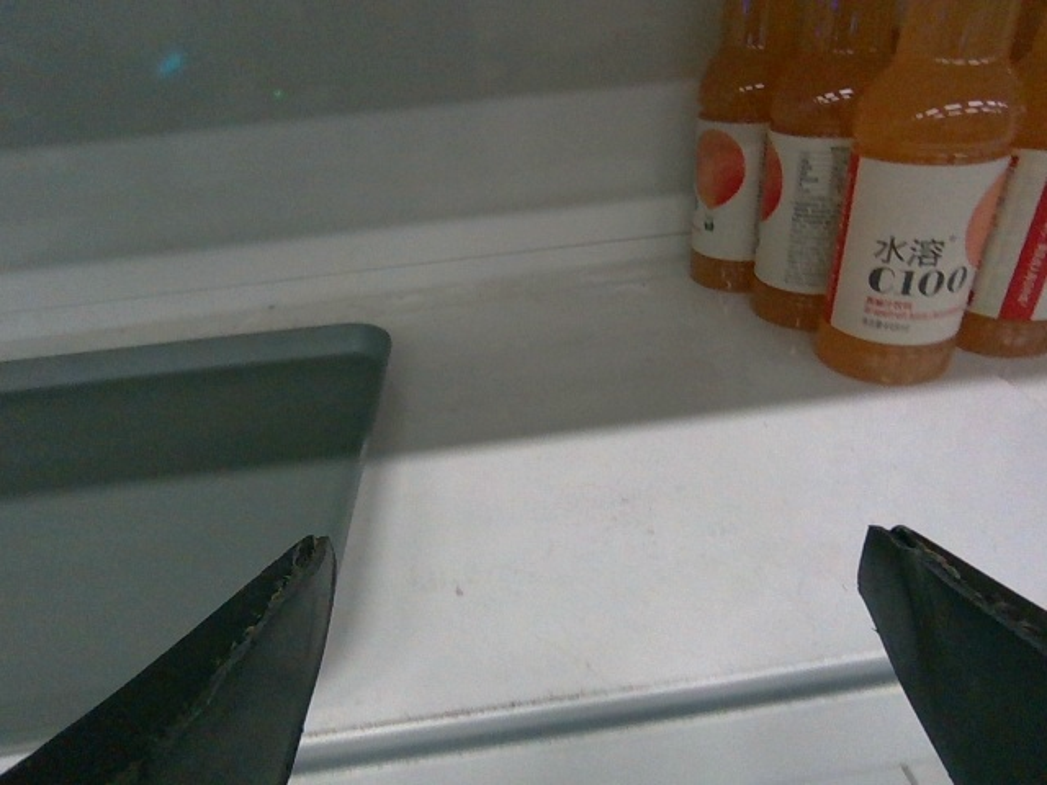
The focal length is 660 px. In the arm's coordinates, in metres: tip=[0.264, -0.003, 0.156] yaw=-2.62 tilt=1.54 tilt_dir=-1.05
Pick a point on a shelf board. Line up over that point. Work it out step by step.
Shelf board: pixel (622, 493)
Where the gripper would land: below the image
Error right in the image ≈ 0.017 m
Error up in the image ≈ 0.140 m
Image right, in the arm's axes = (cos(yaw), sin(yaw)) = (cos(-2.62), sin(-2.62)) = (-0.867, -0.498)
Image up, in the arm's axes = (-sin(yaw), cos(yaw)) = (0.498, -0.867)
Move = error right × image right + error up × image up = 0.017 × (-0.867, -0.498) + 0.140 × (0.498, -0.867) = (0.055, -0.130) m
Target = tip + move = (0.264, -0.003) + (0.055, -0.130) = (0.319, -0.133) m
Length of the move = √(0.055² + (-0.130)²) = 0.141 m
Lined up before the move (within 0.02 m)? 0.141 ≥ 0.02, so no
